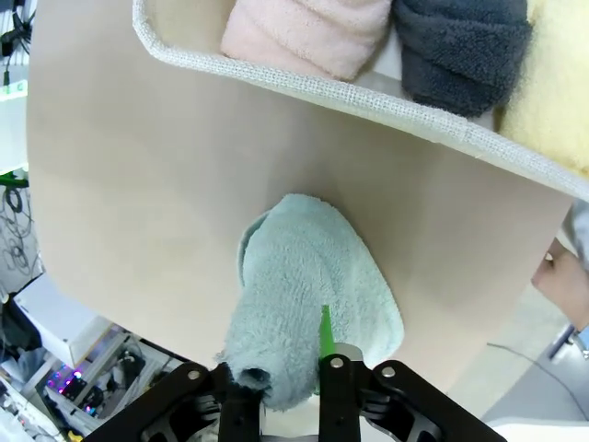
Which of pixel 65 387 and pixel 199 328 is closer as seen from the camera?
pixel 199 328

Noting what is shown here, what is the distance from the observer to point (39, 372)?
1403 millimetres

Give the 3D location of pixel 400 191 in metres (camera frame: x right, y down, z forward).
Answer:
(0.084, -0.029, 0.256)

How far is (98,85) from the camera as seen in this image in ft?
0.90

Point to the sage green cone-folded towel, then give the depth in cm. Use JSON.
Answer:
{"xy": [308, 285], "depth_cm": 12.8}

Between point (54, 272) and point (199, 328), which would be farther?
point (54, 272)

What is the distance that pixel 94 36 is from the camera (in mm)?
251

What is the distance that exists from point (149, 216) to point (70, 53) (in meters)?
0.20

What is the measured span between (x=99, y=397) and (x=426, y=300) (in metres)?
2.12

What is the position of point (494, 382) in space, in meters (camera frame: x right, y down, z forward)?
(1.046, 0.810, 1.401)

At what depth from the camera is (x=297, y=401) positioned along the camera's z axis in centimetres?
9.4

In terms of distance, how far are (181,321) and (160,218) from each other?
0.14m

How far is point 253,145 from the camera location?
26.8 centimetres

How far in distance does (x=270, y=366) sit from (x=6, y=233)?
2.88m

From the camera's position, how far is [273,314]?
11.2cm

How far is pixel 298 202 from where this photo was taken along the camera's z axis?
0.26 meters

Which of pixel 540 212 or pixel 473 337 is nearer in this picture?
pixel 540 212

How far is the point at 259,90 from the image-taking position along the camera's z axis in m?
0.25
